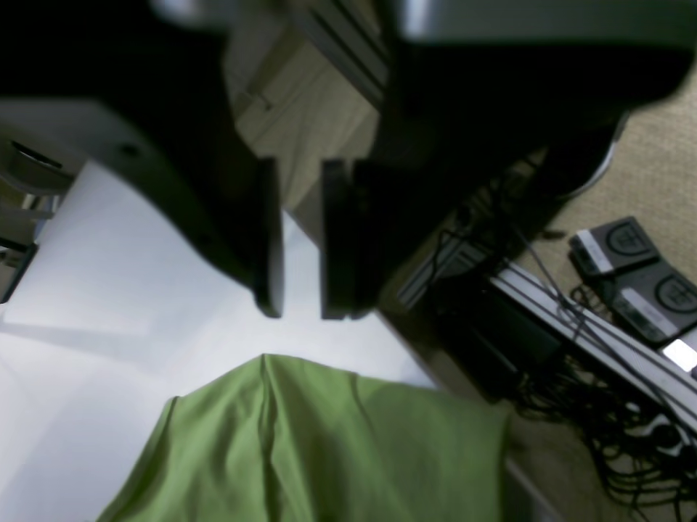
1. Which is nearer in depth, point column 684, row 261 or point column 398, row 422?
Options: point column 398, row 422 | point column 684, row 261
point column 398, row 422
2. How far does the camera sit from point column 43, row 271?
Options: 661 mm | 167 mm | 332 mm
661 mm
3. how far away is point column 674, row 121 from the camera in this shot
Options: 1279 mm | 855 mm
855 mm
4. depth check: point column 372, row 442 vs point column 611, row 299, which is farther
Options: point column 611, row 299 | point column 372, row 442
point column 611, row 299
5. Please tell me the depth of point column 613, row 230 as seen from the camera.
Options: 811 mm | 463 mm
811 mm
